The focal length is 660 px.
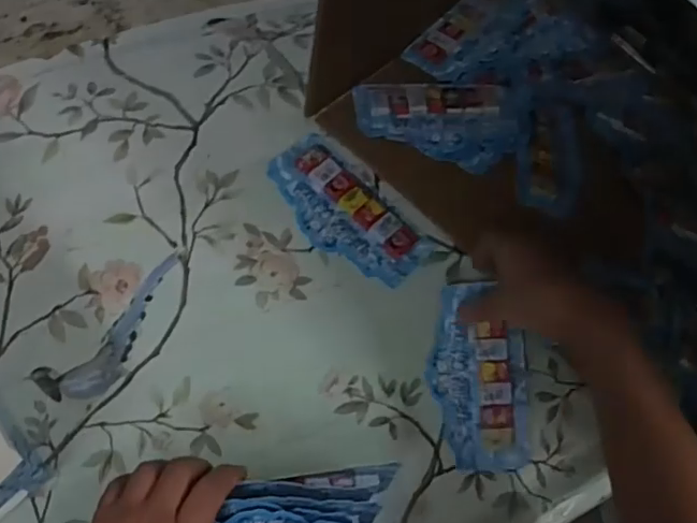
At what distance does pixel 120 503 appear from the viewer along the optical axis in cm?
35.6

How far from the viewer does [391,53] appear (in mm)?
630

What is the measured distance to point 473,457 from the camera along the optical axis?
0.493 meters

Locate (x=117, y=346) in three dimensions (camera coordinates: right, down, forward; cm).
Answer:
(-17.2, 6.2, 47.1)

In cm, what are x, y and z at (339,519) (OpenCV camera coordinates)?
(-0.1, 16.2, 39.9)

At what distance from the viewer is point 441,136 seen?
0.588 meters

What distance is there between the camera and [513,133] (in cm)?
60.3

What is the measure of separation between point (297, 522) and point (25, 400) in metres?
0.223

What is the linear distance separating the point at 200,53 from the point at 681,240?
49.4cm

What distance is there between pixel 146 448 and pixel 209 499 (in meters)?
0.107

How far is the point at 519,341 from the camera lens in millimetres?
525

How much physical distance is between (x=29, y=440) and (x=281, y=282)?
0.229m

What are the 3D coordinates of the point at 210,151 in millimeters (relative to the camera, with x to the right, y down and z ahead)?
(-115, -97, 561)

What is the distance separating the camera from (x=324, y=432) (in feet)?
1.559

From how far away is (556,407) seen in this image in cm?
52.9

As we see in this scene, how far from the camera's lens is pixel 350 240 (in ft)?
1.804
